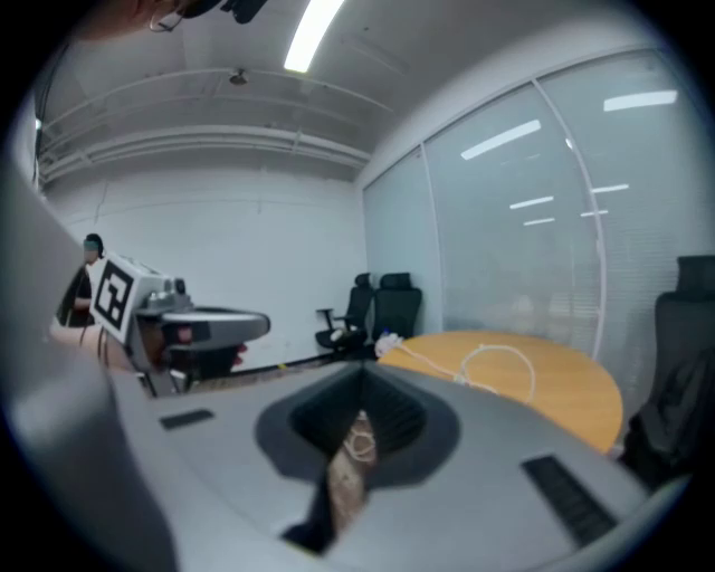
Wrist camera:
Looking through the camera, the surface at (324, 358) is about 214.8 cm away.
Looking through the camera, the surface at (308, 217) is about 205.1 cm away.
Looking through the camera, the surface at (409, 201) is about 151.1 cm away.
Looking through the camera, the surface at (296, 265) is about 198.6 cm away.
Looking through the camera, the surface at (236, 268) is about 165.8 cm away.
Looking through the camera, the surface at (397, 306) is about 154.2 cm away.
